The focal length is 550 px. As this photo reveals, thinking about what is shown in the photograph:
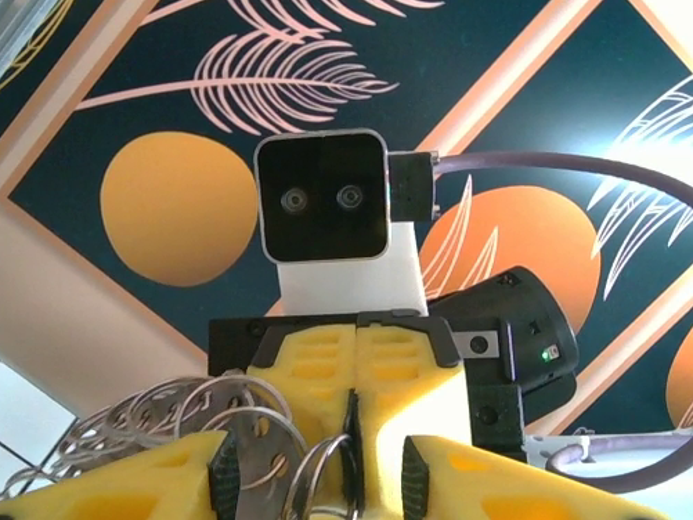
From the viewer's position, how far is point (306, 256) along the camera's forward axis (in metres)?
0.184

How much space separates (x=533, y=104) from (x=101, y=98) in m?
0.474

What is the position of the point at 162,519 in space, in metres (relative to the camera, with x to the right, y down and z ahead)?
(-0.022, 0.031, 0.063)

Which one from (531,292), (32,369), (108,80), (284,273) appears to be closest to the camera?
(284,273)

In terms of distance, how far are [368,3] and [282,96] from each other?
132mm

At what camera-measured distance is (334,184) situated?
17.9 cm

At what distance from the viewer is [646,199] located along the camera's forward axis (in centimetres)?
65.9

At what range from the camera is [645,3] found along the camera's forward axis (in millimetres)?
606

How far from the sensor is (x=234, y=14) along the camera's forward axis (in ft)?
1.862

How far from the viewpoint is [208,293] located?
0.635 meters

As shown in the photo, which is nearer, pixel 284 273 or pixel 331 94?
pixel 284 273

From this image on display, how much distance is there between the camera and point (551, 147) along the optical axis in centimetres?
63.4

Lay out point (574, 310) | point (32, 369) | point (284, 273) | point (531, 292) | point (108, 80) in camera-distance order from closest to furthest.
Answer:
point (284, 273) < point (531, 292) < point (108, 80) < point (32, 369) < point (574, 310)

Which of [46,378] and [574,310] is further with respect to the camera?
[574,310]

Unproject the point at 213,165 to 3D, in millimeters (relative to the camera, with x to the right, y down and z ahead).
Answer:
(-148, -106, 602)

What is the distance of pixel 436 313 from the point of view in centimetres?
26.2

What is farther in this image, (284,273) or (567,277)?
(567,277)

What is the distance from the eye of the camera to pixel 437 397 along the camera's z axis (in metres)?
0.116

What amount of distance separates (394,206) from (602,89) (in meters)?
0.542

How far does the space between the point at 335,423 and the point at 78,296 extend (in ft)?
1.957

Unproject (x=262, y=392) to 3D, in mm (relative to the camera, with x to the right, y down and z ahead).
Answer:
(-18, 29, 118)

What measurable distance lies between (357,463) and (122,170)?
570 mm

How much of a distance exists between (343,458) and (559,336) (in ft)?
0.576
